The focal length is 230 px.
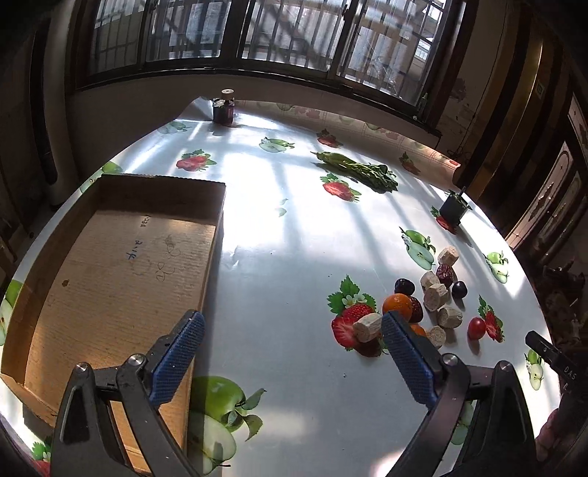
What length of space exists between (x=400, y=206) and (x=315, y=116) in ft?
1.23

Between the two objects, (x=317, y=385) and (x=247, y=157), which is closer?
(x=317, y=385)

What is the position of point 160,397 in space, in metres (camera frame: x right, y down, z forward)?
(-0.046, 0.052, 0.055)

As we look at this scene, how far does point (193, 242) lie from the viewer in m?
0.24

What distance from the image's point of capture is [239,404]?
0.461 ft

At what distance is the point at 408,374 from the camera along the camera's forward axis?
73 mm

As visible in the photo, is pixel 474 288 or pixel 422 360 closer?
pixel 422 360

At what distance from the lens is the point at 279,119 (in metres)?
0.58

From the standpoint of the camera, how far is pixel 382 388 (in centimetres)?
16.9

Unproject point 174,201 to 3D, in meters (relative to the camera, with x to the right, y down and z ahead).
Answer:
(-0.156, -0.061, 0.266)

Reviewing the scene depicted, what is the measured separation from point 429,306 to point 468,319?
9.2 centimetres

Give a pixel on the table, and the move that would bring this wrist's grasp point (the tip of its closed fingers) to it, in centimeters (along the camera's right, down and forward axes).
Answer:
(294, 228), offset (0.2, -6.0, 16.1)

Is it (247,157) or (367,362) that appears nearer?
(367,362)

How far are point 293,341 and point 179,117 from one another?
60.2 centimetres

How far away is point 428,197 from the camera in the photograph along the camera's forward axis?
0.49 m

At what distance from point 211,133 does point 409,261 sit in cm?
49.6

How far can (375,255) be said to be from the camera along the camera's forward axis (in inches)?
11.43

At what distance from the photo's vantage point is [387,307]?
212mm
